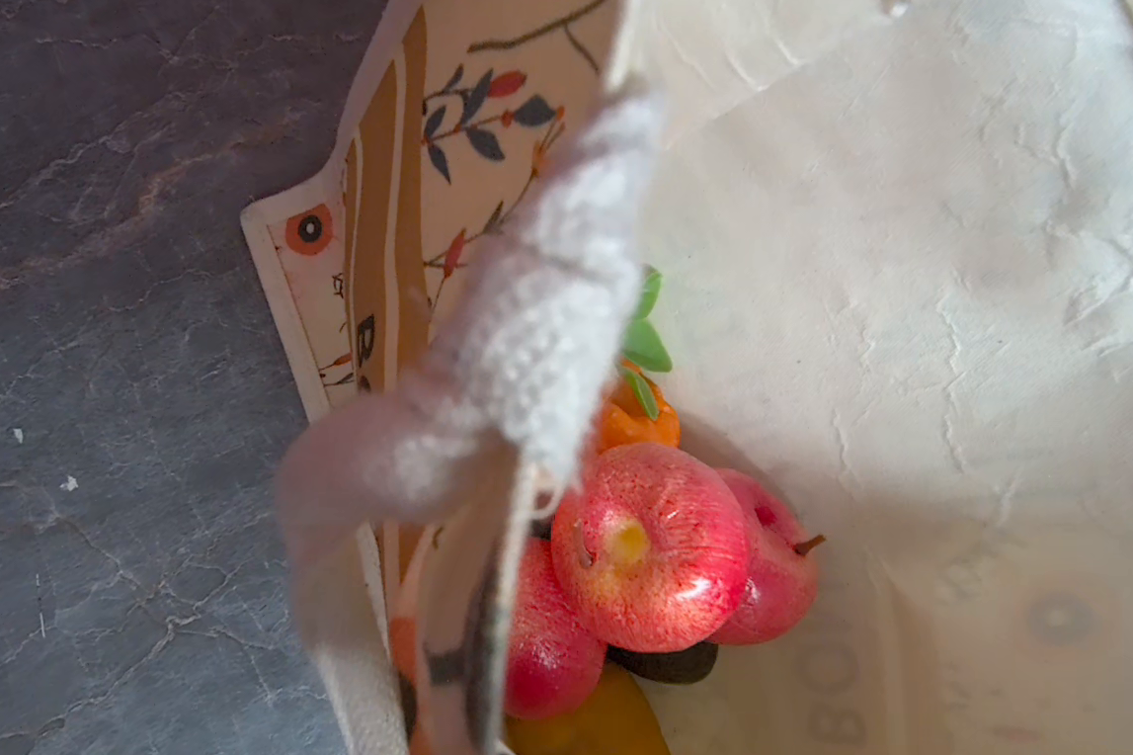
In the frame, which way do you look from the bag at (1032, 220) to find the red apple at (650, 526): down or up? down
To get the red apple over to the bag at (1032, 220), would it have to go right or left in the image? right
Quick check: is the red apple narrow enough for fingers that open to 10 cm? yep
